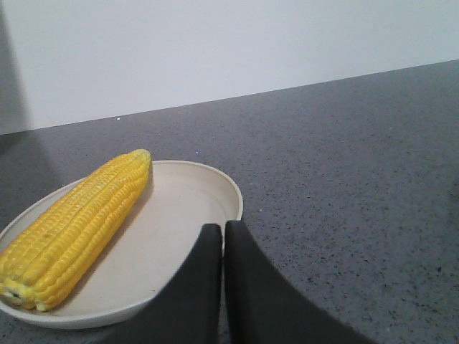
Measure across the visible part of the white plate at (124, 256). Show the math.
Physical span ≈ 17.2 cm
Opposite edges: (46, 327), (219, 170)
Apparent span = √((219 - 46)² + (327 - 170)²) = 234 px
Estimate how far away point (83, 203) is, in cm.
26.5
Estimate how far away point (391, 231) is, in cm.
24.3
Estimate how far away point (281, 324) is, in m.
0.06
